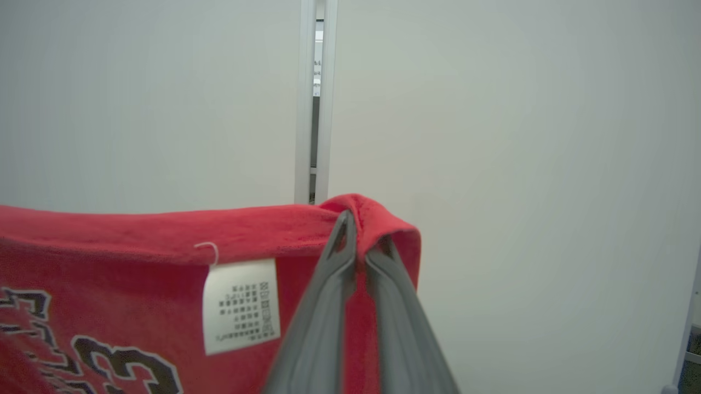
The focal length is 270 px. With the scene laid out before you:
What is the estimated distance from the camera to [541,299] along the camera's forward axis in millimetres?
660

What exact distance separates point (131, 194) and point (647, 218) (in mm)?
1319

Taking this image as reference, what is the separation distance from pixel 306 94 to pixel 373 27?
0.753ft

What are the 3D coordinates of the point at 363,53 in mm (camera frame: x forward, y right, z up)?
(662, 33, 354)

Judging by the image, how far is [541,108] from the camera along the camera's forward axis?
0.636m

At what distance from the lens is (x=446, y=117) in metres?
0.656

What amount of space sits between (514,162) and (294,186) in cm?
54.1

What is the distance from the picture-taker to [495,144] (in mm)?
650

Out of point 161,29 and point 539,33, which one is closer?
point 539,33

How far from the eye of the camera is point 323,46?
668 mm

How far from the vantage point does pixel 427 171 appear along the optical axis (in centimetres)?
66.6

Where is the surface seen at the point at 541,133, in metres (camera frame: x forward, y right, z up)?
(0.640, 0.457, 0.153)

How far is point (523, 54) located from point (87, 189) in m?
1.194

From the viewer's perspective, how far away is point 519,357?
67.0 cm

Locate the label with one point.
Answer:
[241,306]

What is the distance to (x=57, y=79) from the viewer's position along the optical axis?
28.27 inches
